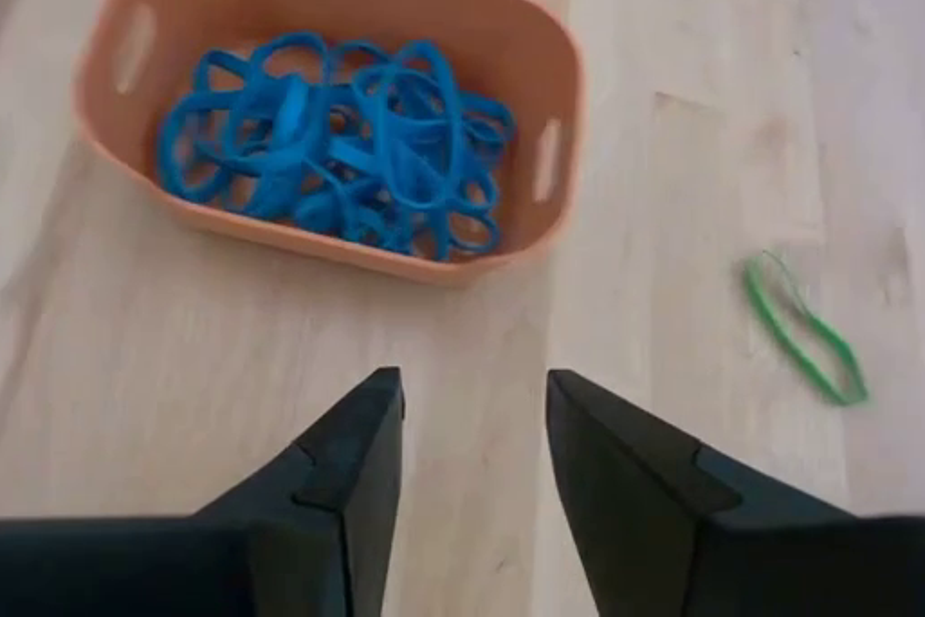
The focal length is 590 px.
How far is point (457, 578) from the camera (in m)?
0.206
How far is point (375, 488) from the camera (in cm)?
7.9
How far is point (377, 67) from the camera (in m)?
0.226
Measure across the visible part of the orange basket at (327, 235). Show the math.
Real size ≈ 15.7 cm
Edge pixels: (89, 46), (574, 160)
Size in the image = √((574 - 89)² + (160 - 46)²) = 498 px
